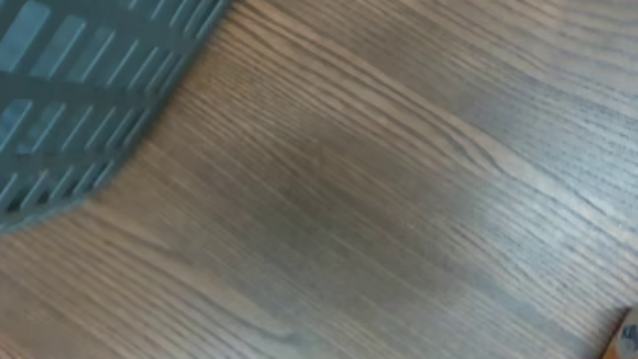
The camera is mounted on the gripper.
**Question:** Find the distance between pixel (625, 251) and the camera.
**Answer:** I'd say 13.3 inches.

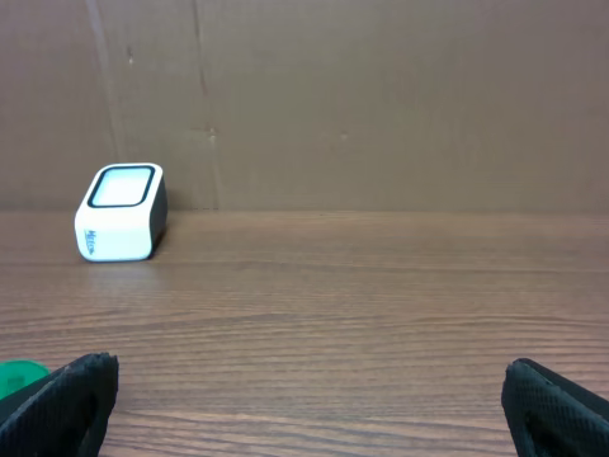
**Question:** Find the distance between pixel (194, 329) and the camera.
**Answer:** I'd say 15.4 inches.

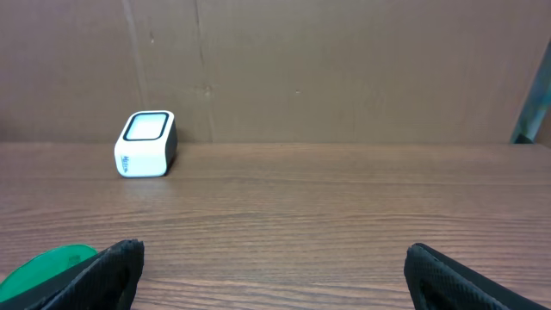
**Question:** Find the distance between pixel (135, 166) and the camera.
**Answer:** I'd say 19.3 inches.

